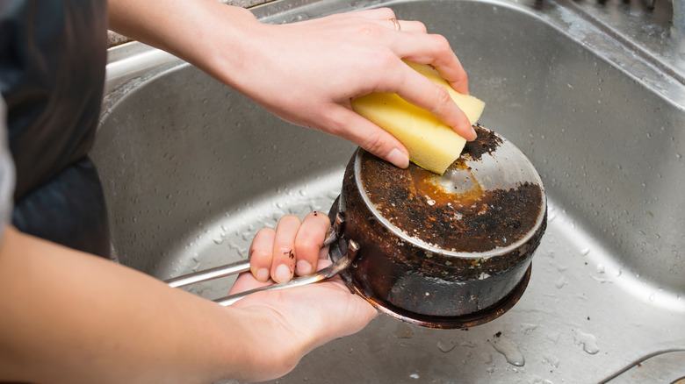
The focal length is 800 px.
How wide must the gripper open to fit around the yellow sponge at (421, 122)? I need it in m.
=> 0.059 m
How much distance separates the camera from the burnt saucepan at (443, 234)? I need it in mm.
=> 498 mm
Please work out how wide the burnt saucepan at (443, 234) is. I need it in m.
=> 0.141 m
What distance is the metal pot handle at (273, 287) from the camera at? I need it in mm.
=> 541 mm
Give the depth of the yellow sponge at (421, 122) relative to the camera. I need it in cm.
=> 53.4 cm
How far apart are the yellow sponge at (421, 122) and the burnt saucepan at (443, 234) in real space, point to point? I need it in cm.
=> 8.3 cm
